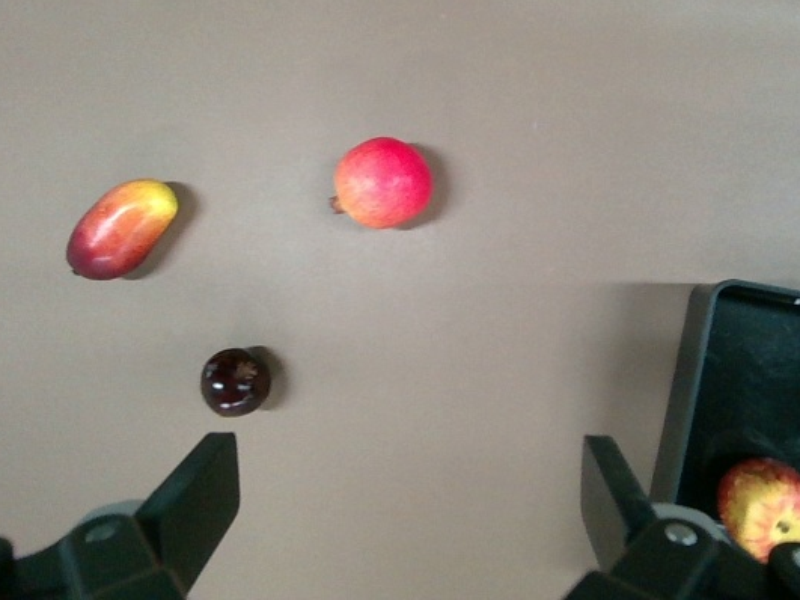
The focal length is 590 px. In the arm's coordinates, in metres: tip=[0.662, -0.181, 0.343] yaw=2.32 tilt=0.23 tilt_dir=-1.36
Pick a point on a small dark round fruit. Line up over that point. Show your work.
Small dark round fruit: pixel (235, 382)
Going straight down, the gripper lands at: (514, 326)
Gap right in the image ≈ -0.239 m
Gap up in the image ≈ -0.045 m
Image right, in the arm's axes = (cos(yaw), sin(yaw)) = (cos(2.32), sin(2.32)) = (-0.681, 0.732)
Image up, in the arm's axes = (-sin(yaw), cos(yaw)) = (-0.732, -0.681)
Move = gap right × image right + gap up × image up = -0.239 × (-0.681, 0.732) + (-0.045) × (-0.732, -0.681) = (0.196, -0.144) m
New position = tip + move = (0.662, -0.181) + (0.196, -0.144) = (0.858, -0.325) m
Distance to move = √(0.196² + (-0.144)²) = 0.243 m
Lined up before moving (within 0.02 m)? 0.243 ≥ 0.02, so no
